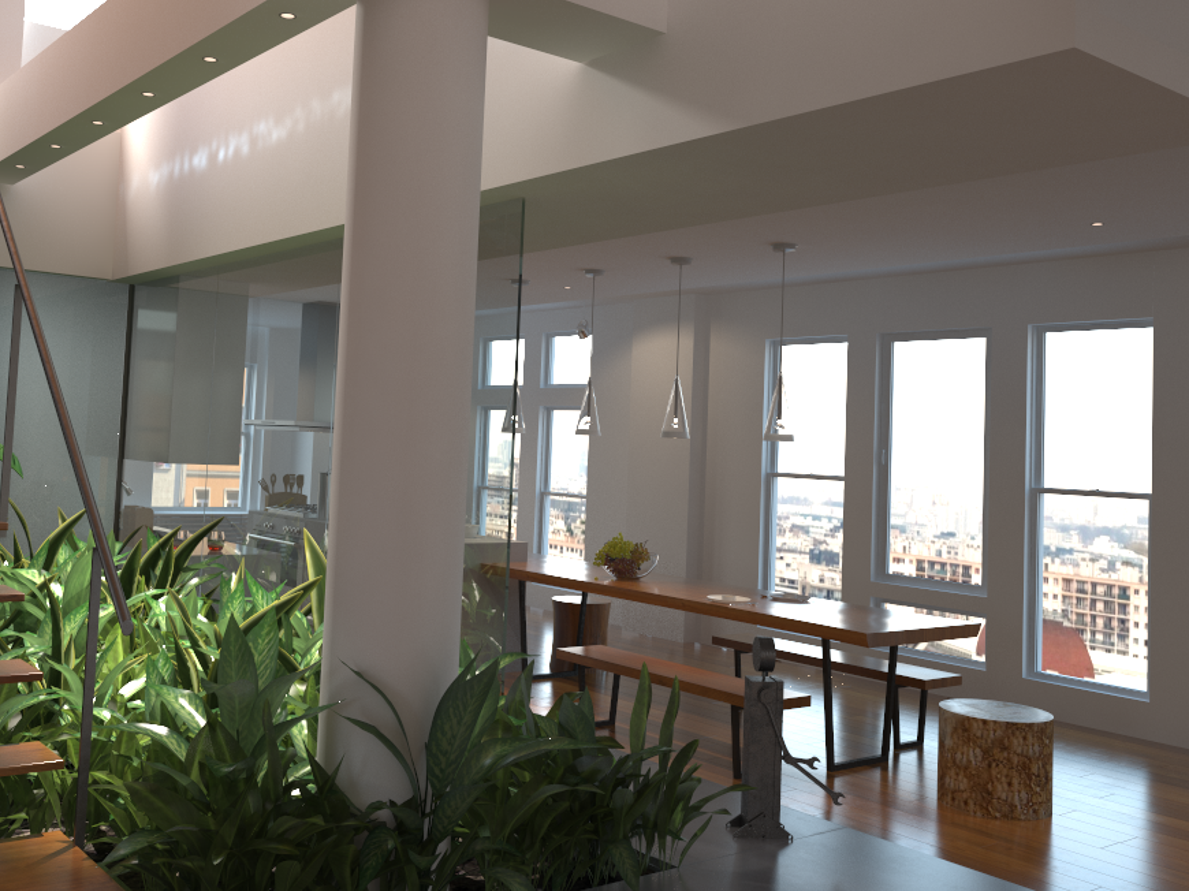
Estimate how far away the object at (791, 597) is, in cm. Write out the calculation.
Edges: (768, 596), (809, 599)
Real size: about 21.8 cm
Size in pixels = sqrt((809 - 768)^2 + (599 - 596)^2) = 41 px
Focal length: about 1210 px
Depth = focal length * real size / size in pixels = 1210 * 21.8 / 41 = 643.4 cm
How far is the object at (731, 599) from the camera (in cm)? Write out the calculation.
Edges: (706, 597), (750, 600)
Real size: about 22.9 cm
Size in pixels = sqrt((750 - 706)^2 + (600 - 597)^2) = 44 px
Depth = focal length * real size / size in pixels = 1210 * 22.9 / 44 = 629.8 cm
